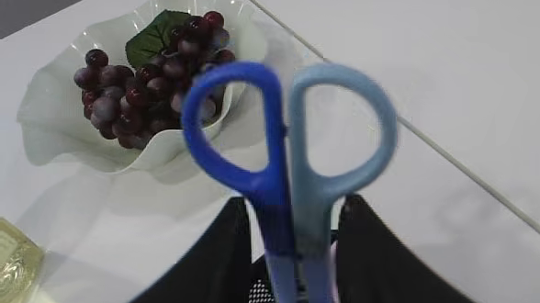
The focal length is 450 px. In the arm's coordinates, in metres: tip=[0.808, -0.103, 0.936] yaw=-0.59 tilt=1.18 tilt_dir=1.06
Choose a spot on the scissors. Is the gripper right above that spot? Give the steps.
Scissors: pixel (292, 209)
Where the gripper would land: (291, 208)
Offset right in the image ≈ 0.002 m
Offset up in the image ≈ -0.007 m
Image right, in the arm's axes = (cos(yaw), sin(yaw)) = (cos(-0.59), sin(-0.59)) = (0.831, -0.556)
Image up, in the arm's axes = (-sin(yaw), cos(yaw)) = (0.556, 0.831)
Move = offset right · image right + offset up · image up = 0.002 · (0.831, -0.556) + (-0.007) · (0.556, 0.831) = (-0.002, -0.007) m
Target = tip + move = (0.808, -0.103) + (-0.002, -0.007) = (0.806, -0.110) m
Distance to move = √((-0.002)² + (-0.007)²) = 0.007 m
Lined up (within 0.02 m)? 0.007 < 0.02, so yes
